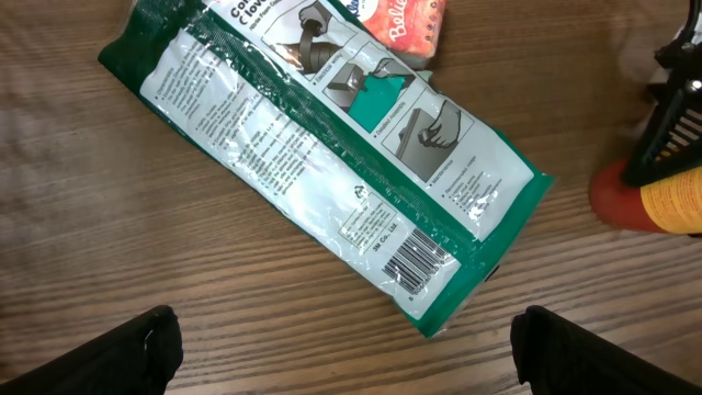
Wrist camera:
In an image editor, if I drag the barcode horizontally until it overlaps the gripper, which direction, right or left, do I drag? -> left
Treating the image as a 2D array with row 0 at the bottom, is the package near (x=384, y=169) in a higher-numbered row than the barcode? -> yes
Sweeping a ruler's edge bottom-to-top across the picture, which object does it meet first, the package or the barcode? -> the barcode
